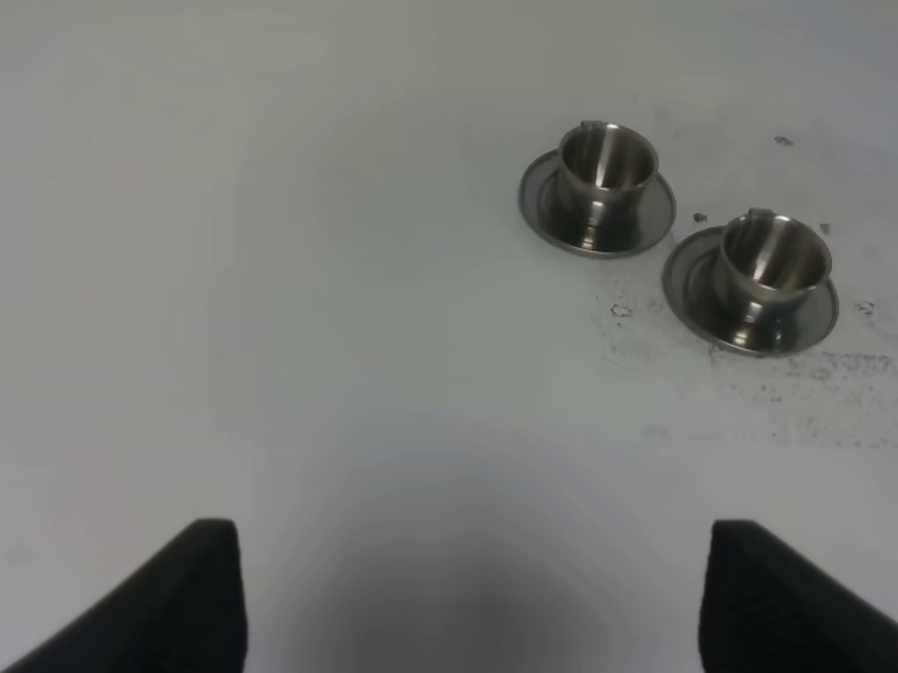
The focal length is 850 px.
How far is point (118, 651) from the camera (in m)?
0.085
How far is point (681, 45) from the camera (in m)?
0.639
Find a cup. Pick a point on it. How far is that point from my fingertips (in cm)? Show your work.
Where the fingertips would meet: at (479, 549), depth ≈ 12.4 cm
Cup: at (772, 262), depth ≈ 46.9 cm
Forward = object depth - fingertip depth = 46.9 - 12.4 = 34.5 cm
Right of the fingertips ≈ 16.9 cm
Down from the fingertips ≈ -7.4 cm
Total distance = √(forward² + right² + down²) = √(34.5² + 16.9² + (-7.4)²) = 39.1 cm
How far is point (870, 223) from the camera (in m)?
0.529
